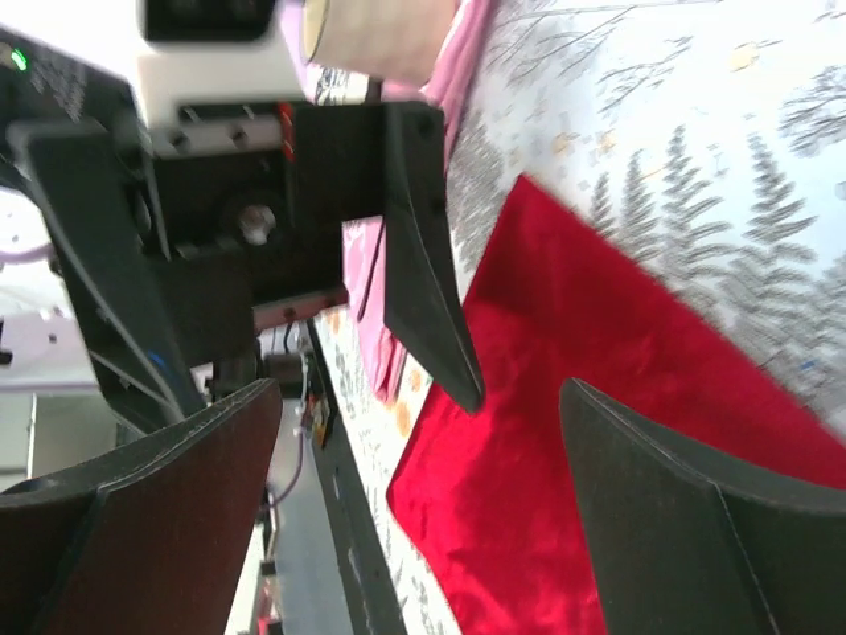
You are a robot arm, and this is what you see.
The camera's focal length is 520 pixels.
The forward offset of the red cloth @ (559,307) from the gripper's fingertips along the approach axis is 75 millimeters.
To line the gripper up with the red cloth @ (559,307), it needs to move 62 millimeters right.
